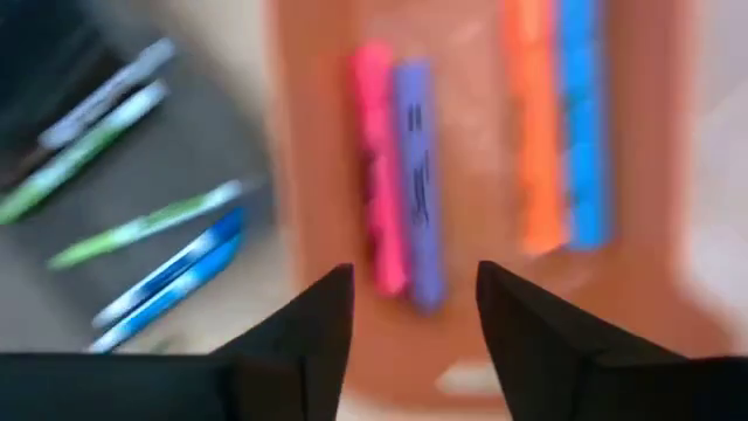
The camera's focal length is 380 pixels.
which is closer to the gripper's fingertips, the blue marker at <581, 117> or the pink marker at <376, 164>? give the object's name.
pink marker

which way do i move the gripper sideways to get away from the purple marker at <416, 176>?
left

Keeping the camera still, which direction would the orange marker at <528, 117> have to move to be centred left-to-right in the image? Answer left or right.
left

